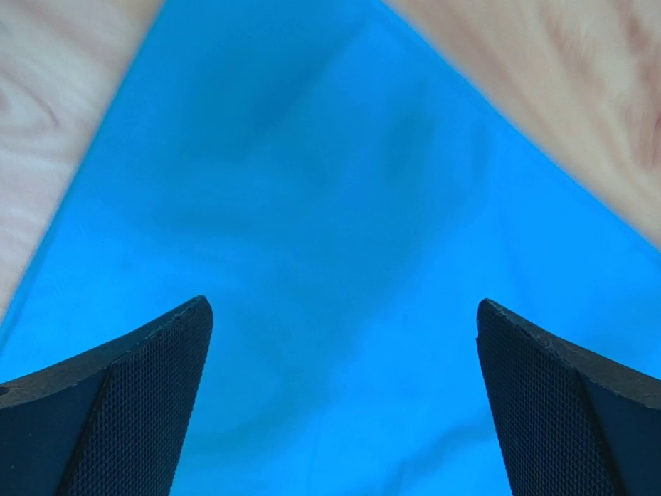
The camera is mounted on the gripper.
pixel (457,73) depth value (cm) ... 21.8
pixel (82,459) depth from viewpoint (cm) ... 7.7
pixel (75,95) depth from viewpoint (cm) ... 17.0
